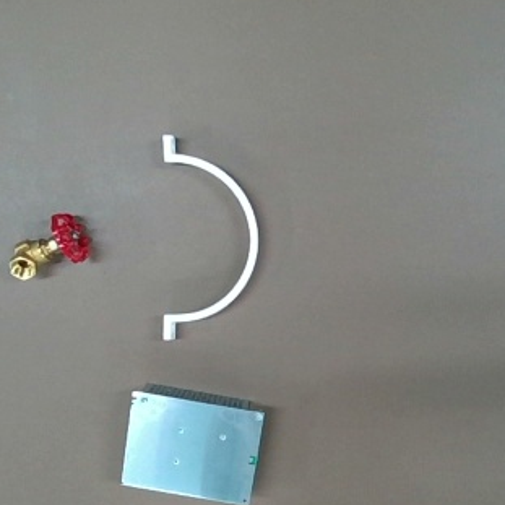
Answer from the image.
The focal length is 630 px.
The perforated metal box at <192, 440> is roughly 13 cm across.
